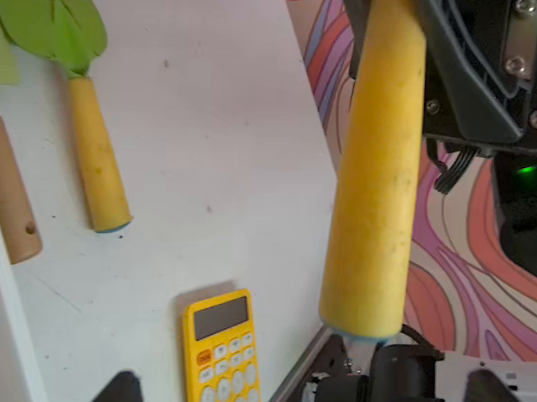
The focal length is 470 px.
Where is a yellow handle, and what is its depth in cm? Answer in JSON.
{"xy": [362, 306], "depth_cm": 12.7}
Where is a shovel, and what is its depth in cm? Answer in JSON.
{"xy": [46, 11], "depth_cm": 31.3}
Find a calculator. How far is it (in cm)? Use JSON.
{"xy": [223, 390], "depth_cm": 37.2}
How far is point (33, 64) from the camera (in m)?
0.316
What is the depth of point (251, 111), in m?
0.542
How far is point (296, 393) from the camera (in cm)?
47.2
